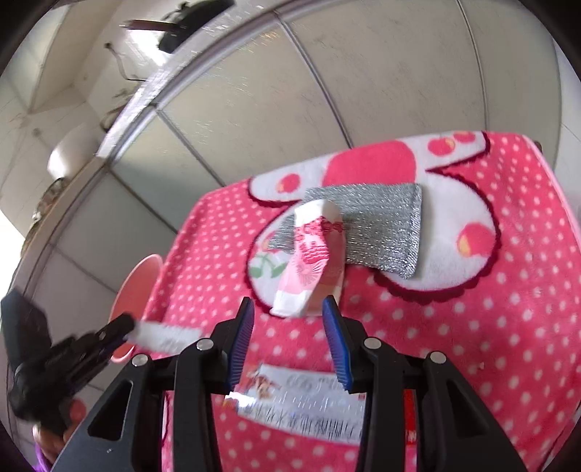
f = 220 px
What's the length of the vector from the pink-and-white paper packet located at 312,258 to the shiny printed wrapper located at 301,403? around 91 millimeters
Which of these two is further from the camera: the pink-and-white paper packet located at 312,258, the shiny printed wrapper located at 301,403? the pink-and-white paper packet
distance point 145,266 and point 273,382 around 405 millimeters
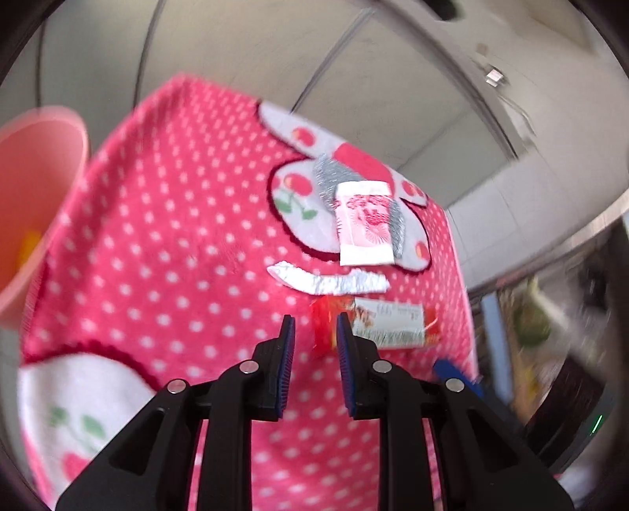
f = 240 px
What's the length of the vector from point 252,102 to point 398,179? around 230 millimeters
Which of these two is further from the camera: point 150,182, point 302,444? point 150,182
distance point 333,459 and point 345,417 around 34 millimeters
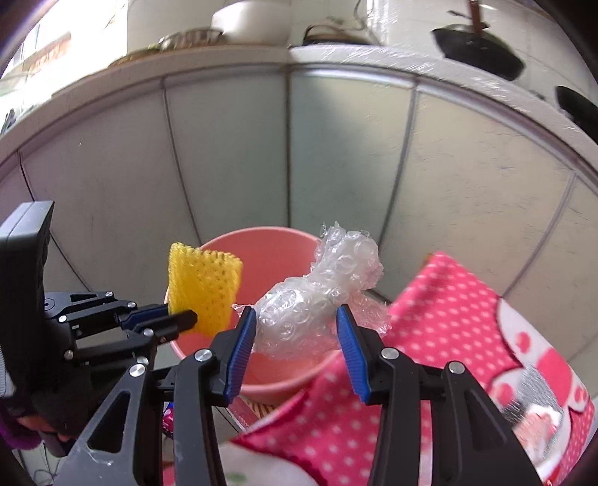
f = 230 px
What's the length of the vector from point 290,441 to point 455,144? around 537 millimeters
Which of these two is further from the camera: the pink polka-dot cloth located at 456,318, point 290,441? the pink polka-dot cloth located at 456,318
distance the pink polka-dot cloth located at 456,318 and point 277,319 around 211 millimeters
